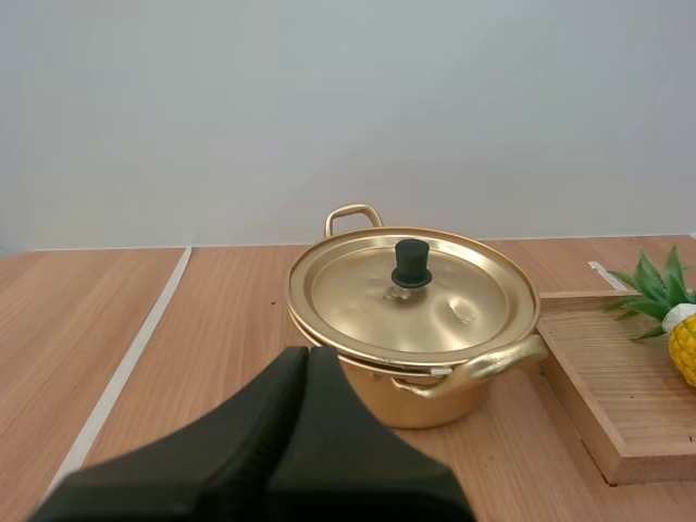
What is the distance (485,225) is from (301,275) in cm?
28.4

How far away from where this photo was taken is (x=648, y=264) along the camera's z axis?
1.101ft

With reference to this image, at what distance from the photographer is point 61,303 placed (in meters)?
0.392

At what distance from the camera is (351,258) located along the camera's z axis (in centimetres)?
33.3

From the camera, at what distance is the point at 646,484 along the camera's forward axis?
0.240 meters

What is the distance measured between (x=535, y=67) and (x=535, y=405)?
0.321m

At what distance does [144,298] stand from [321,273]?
19.9cm

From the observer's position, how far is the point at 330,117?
42.9cm

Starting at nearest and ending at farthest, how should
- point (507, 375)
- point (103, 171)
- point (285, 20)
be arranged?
point (507, 375) < point (285, 20) < point (103, 171)

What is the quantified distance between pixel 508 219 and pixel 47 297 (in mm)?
493

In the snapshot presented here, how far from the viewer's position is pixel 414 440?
266 millimetres

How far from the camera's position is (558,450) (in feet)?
0.851

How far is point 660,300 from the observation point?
0.312 meters

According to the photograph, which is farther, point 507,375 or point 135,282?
point 135,282

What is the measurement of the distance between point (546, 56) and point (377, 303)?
0.320 m

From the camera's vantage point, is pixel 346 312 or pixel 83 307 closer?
pixel 346 312

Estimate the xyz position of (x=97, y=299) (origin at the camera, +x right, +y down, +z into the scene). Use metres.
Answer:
(-0.245, 0.038, 0.397)

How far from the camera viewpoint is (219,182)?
0.455 m

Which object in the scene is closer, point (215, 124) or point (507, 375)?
point (507, 375)

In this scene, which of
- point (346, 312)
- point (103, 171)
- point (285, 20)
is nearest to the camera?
point (346, 312)

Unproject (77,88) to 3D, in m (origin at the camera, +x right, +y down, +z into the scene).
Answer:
(-0.266, -0.164, 0.400)

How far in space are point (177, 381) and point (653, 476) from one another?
310 millimetres

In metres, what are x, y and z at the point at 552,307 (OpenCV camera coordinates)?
(0.172, 0.041, 0.367)
